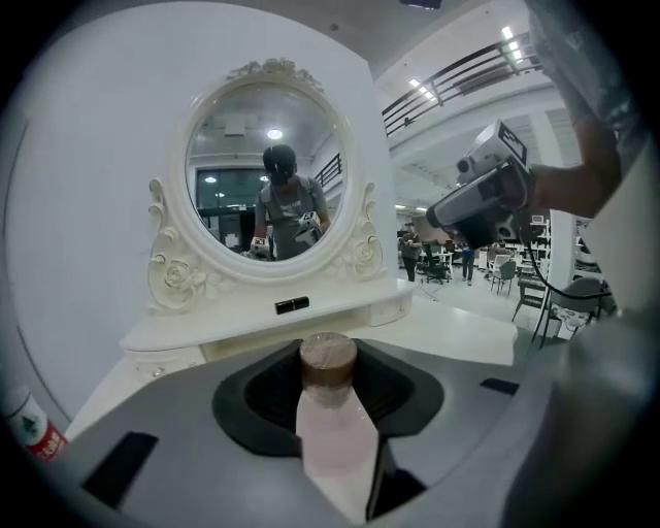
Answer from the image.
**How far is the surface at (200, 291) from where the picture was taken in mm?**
295

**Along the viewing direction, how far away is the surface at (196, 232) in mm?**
279

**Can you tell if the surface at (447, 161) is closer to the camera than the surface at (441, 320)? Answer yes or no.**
No.

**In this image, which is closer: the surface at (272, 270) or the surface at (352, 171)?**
surface at (272, 270)

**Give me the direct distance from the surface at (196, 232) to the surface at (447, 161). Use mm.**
3830

